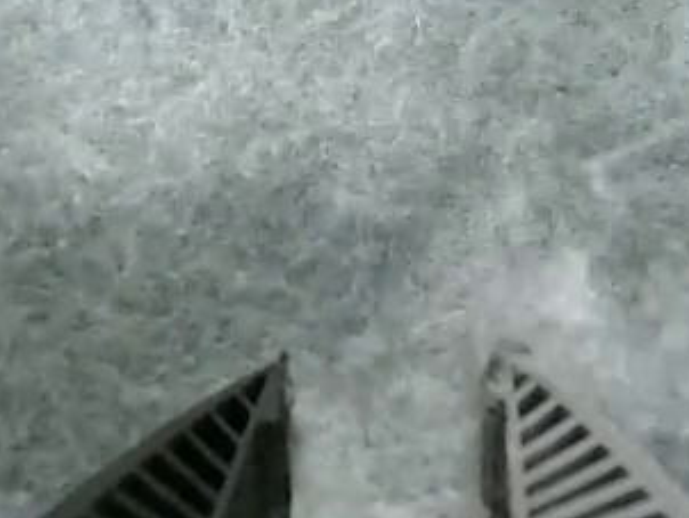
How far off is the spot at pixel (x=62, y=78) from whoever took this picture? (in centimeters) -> 18.1
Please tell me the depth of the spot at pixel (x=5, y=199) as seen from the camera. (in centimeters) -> 17.4
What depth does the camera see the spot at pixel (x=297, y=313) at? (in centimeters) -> 17.0
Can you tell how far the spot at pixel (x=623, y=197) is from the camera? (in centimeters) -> 17.8
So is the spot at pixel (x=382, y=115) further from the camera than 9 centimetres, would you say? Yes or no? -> yes
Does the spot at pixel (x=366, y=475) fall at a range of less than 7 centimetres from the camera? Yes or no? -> no
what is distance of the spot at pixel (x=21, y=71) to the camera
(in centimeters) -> 18.1
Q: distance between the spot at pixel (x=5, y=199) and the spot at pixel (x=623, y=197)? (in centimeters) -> 10.6
